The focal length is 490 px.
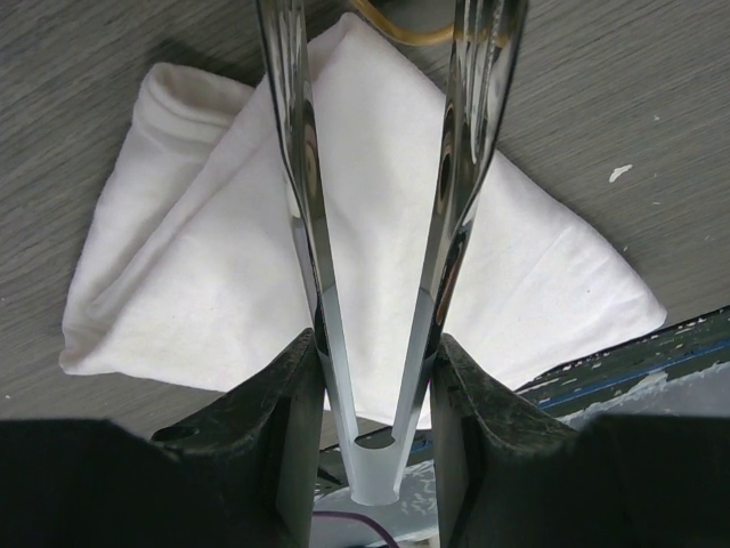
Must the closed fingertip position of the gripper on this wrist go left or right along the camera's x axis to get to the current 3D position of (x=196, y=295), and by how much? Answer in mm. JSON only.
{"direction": "left", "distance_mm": 65}

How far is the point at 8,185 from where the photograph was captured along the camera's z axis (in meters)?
0.161

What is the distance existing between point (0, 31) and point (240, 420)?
0.392 feet

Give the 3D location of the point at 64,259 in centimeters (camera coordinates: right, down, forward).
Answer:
(-11.4, -0.5, 19.0)

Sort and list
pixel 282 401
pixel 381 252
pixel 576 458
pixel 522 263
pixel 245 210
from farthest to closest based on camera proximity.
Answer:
pixel 522 263 → pixel 381 252 → pixel 245 210 → pixel 282 401 → pixel 576 458

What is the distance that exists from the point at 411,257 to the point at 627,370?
30.0 cm

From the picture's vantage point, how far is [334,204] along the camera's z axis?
16.1 centimetres

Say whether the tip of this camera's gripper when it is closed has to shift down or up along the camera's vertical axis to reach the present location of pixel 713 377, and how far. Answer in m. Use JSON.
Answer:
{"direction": "down", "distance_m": 0.078}

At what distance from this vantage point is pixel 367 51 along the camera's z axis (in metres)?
0.126

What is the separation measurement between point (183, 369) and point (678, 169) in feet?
0.765

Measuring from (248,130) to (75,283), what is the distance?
0.351 feet

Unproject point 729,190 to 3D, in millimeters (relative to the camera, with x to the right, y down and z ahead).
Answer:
(176, -41, 230)

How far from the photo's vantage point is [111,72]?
13.8cm

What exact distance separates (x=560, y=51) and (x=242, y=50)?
0.099 metres

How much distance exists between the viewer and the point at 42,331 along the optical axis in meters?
0.223

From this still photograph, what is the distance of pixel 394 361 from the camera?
24.9 centimetres

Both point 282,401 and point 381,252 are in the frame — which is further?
point 381,252

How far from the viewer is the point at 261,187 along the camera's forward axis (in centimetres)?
15.0

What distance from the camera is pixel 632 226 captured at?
240 millimetres

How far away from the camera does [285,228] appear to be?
16.6 cm

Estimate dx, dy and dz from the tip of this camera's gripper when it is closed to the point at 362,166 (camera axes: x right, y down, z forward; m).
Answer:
(-0.004, -0.052, 0.001)

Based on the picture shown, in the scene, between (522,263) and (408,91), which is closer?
(408,91)

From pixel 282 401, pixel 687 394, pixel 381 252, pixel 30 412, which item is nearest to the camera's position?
pixel 282 401

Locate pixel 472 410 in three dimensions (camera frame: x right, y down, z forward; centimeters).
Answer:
(1.8, 2.3, 8.2)

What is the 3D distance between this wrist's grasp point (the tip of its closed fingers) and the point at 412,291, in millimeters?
64

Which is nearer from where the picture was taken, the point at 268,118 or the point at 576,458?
the point at 576,458

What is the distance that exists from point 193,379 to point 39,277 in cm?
7.3
